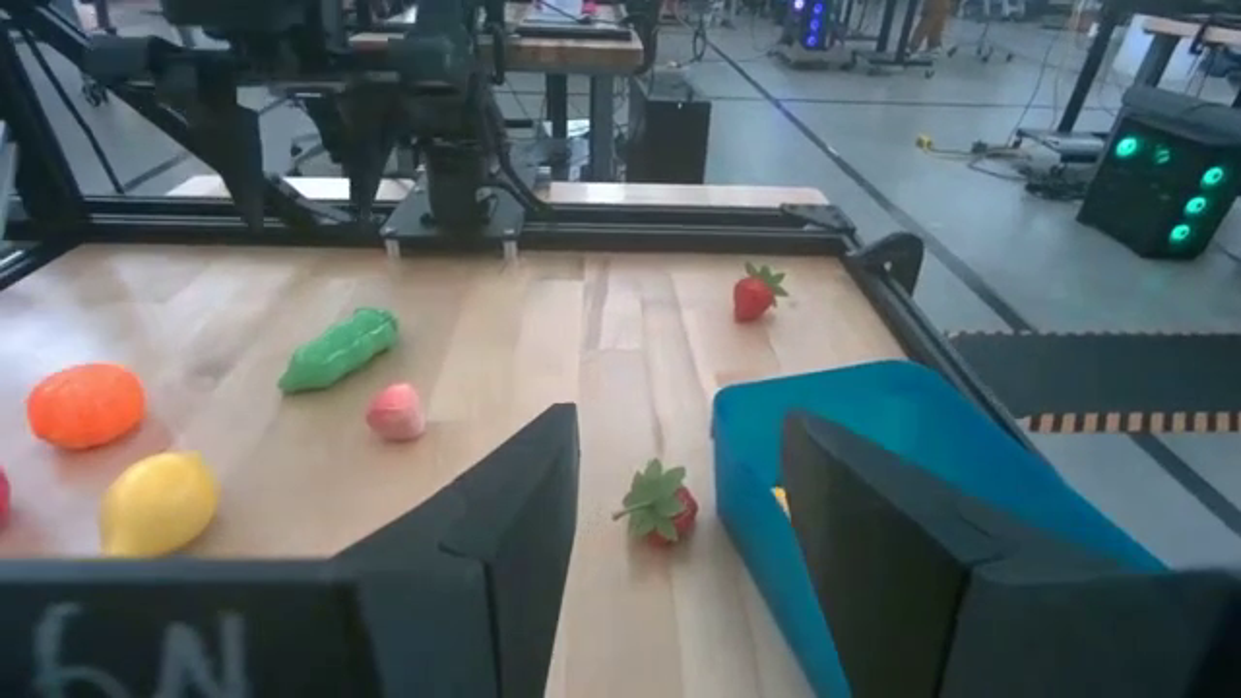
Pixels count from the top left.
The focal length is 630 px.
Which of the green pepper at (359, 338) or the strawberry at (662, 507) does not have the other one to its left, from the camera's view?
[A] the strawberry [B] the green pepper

[B]

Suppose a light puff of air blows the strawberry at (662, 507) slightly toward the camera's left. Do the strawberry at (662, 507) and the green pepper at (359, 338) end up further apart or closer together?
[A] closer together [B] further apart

[A]

